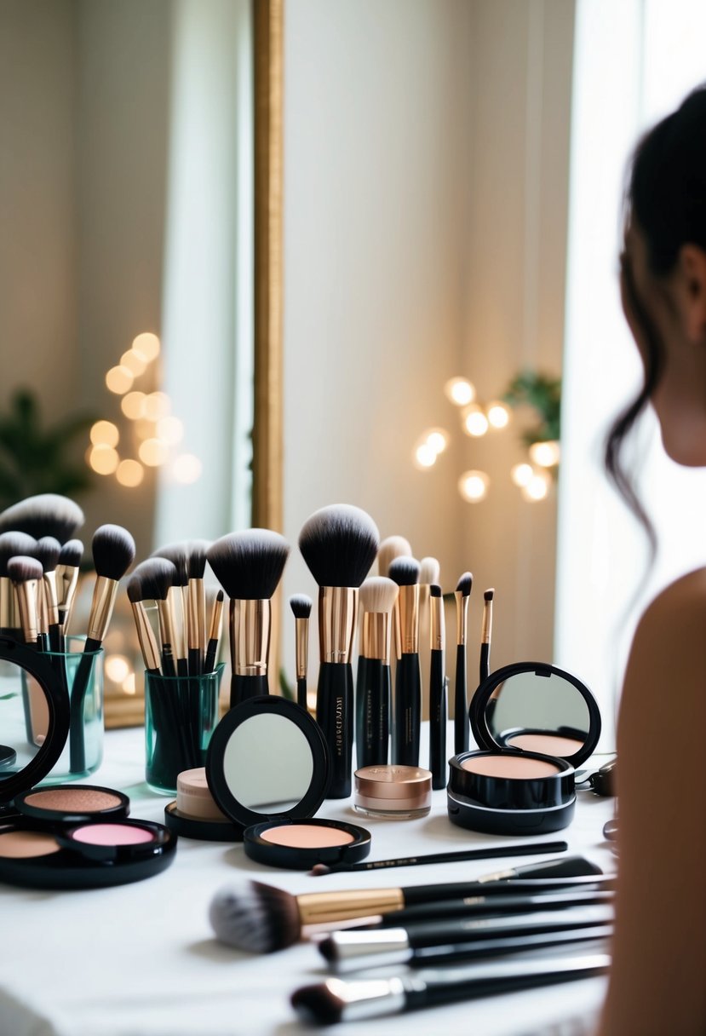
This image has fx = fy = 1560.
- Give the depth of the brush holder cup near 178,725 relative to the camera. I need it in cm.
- 92 cm
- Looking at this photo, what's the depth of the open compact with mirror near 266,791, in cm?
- 86 cm
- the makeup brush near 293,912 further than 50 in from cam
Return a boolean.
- False
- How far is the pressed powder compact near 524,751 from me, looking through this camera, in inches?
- 36 in
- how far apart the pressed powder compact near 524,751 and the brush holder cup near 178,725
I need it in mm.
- 205 mm
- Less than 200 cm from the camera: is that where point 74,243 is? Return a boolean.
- True
